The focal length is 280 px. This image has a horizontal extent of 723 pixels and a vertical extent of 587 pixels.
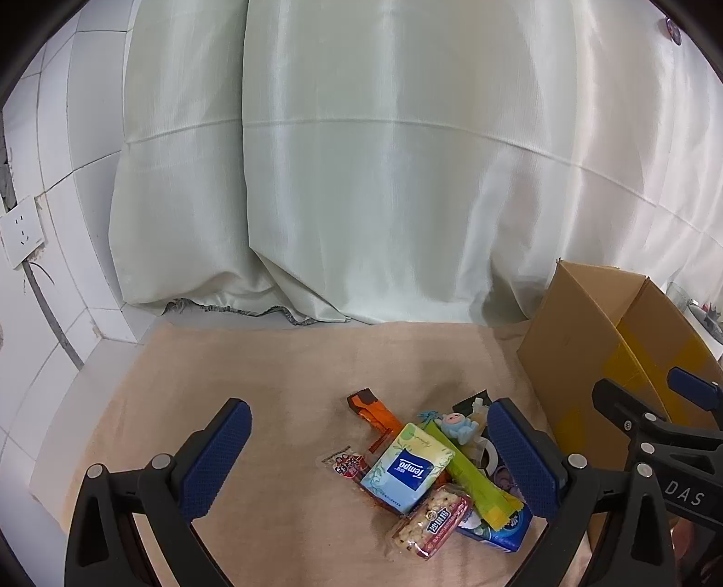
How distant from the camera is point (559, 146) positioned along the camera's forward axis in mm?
247

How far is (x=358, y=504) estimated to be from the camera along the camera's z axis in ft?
0.689

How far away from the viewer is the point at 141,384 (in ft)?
1.021

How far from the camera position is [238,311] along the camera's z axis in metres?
0.467

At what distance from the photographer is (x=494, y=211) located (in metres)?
0.322

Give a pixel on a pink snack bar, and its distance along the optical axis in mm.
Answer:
[433, 524], 156 mm

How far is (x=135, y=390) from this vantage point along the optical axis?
299mm

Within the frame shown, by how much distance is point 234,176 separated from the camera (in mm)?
288

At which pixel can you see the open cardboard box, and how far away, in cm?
(575,327), 23.7 cm

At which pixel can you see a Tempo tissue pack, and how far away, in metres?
(404,467), 0.195 metres

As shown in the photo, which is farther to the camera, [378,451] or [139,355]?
[139,355]

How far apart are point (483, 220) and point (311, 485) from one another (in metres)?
0.369

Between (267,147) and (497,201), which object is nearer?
(267,147)

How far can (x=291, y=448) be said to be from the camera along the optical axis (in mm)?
260

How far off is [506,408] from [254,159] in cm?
30.9

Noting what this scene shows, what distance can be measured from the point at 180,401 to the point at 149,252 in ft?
0.693

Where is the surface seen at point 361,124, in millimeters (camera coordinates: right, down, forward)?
(-1, -196, 285)

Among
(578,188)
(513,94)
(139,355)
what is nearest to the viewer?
(513,94)

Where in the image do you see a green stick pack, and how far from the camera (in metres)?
(473, 478), 0.181 metres

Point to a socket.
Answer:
[20, 237]

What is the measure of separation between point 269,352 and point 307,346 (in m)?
0.056

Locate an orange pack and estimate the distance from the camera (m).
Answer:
(373, 412), 0.279 m

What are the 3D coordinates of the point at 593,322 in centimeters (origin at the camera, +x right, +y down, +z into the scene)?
(22.5, 2.3, 20.7)
